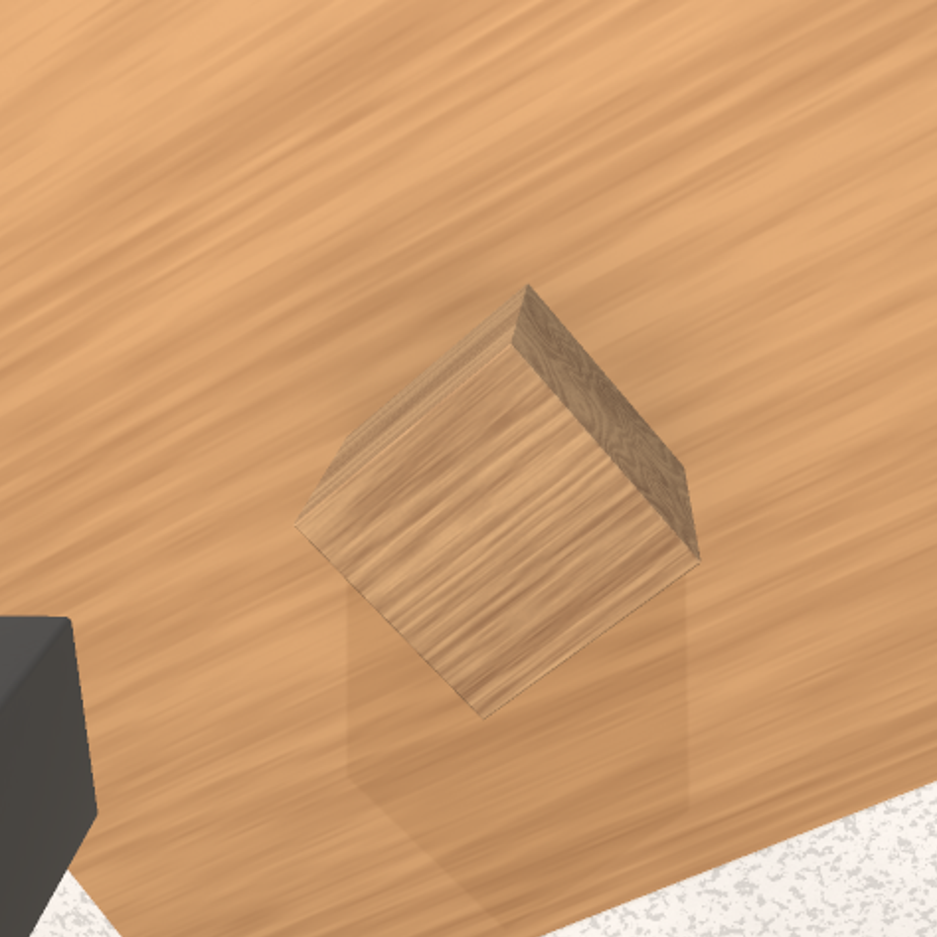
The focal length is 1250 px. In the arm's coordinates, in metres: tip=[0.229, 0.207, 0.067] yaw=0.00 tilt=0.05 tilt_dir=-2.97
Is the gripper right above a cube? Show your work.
Cube: pixel (505, 507)
Going straight down, the gripper lands at: (553, 464)
Gap right in the image ≈ -0.007 m
Gap up in the image ≈ -0.008 m
Image right, in the arm's axes = (cos(yaw), sin(yaw)) = (cos(0.00), sin(0.00)) = (1.000, 0.000)
Image up, in the arm's axes = (-sin(yaw), cos(yaw)) = (0.000, 1.000)
Move = gap right × image right + gap up × image up = -0.007 × (1.000, 0.000) + (-0.008) × (0.000, 1.000) = (-0.007, -0.008) m
Target = tip + move = (0.229, 0.207) + (-0.007, -0.008) = (0.222, 0.199) m
Distance to move = √((-0.007)² + (-0.008)²) = 0.011 m
Lined up (within 0.02 m)? 0.011 < 0.02, so yes
